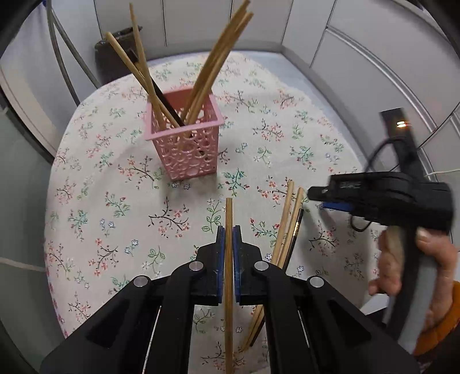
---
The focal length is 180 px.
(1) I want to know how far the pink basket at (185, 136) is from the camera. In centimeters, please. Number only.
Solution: 16.9
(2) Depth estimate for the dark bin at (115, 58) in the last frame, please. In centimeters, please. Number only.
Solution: 57.2
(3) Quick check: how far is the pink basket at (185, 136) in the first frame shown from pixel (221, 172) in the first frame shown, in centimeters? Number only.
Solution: 9.5
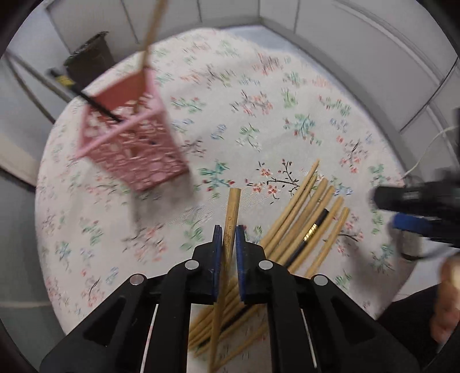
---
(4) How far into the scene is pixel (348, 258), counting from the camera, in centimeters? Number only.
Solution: 14.2
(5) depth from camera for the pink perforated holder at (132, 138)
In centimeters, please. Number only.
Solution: 11.2
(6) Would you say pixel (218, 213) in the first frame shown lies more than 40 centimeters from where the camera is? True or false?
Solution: False.
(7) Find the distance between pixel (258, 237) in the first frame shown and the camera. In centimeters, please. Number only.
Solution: 21.8
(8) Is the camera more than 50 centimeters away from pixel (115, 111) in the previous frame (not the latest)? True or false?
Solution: False.
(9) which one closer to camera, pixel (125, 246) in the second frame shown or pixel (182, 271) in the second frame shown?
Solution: pixel (182, 271) in the second frame shown
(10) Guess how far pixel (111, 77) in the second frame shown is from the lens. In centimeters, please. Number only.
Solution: 25.3
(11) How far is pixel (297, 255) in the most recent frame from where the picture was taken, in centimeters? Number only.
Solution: 14.7
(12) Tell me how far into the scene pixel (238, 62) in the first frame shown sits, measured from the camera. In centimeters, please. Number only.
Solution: 38.0
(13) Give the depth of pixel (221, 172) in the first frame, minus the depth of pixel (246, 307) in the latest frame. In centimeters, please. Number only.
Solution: 12.0
